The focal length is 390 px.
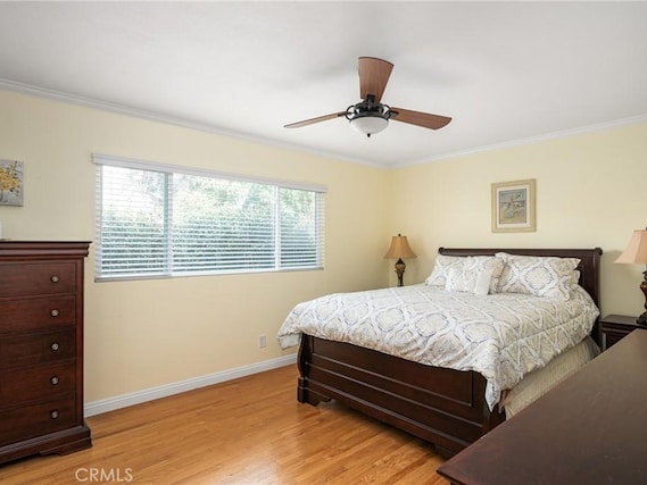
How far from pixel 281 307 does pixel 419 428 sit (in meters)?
2.09

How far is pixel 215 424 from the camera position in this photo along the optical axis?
2.80 metres

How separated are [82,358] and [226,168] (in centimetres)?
202

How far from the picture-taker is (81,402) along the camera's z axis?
251 centimetres

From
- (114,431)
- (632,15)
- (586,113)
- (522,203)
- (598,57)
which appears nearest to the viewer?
(632,15)

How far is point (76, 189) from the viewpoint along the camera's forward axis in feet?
9.56

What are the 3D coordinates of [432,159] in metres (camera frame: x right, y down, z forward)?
(1.37, -1.05, 4.86)

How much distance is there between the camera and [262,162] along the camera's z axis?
401cm

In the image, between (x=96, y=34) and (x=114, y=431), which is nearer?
(x=96, y=34)

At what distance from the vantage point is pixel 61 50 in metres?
2.21

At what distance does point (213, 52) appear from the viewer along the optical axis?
224 cm

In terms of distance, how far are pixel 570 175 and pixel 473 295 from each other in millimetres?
1604

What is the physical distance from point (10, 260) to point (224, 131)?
2.04 meters

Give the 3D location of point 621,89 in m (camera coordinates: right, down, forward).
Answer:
(2.13, -1.10, 2.76)

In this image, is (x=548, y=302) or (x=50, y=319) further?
(x=548, y=302)

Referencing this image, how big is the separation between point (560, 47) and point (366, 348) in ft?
7.20

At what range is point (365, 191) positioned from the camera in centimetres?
507

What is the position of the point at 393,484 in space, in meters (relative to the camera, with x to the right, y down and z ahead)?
(0.38, 1.32, 2.10)

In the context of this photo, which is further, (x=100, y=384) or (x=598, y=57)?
(x=100, y=384)

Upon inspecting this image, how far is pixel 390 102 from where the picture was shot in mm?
2981

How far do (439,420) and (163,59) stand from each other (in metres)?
2.76

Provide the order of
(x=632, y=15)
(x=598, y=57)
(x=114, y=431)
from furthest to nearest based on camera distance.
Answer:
(x=114, y=431) → (x=598, y=57) → (x=632, y=15)

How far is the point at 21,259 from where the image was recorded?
2.31m
